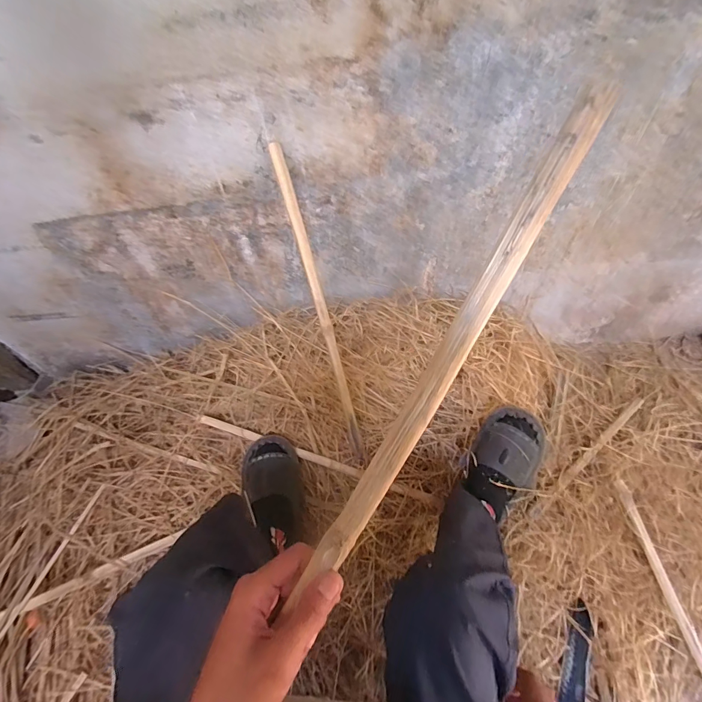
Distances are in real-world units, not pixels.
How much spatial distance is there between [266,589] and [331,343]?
53.4cm

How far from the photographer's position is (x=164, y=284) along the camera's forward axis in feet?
2.997

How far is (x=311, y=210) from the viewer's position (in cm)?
76.2

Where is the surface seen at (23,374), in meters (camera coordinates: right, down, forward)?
(-0.975, 0.071, 1.123)

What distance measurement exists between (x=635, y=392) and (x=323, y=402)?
822mm

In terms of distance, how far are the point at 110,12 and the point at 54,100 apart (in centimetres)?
17.9

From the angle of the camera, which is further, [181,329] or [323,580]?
[181,329]

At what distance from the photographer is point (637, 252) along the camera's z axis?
85.4cm

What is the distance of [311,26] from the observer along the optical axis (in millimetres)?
534

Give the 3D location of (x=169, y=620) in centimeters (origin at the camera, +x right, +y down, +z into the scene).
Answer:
(-17.5, 26.1, 36.5)

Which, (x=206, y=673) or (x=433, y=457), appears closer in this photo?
(x=206, y=673)

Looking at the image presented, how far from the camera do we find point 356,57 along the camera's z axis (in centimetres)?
56.3

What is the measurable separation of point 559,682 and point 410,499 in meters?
0.393

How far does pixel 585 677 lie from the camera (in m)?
0.680

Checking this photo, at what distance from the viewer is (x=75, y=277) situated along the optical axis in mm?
881

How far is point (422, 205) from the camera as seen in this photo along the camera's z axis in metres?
0.773

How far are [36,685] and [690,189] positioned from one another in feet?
5.291

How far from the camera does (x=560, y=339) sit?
108.8 centimetres

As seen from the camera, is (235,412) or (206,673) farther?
(235,412)

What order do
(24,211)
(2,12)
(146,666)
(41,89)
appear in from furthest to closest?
(24,211), (41,89), (2,12), (146,666)

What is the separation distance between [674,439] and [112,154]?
136.1 centimetres

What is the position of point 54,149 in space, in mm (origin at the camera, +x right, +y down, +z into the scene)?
(-513, -349, 653)

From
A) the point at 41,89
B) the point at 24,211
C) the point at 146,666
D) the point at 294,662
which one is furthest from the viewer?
the point at 24,211
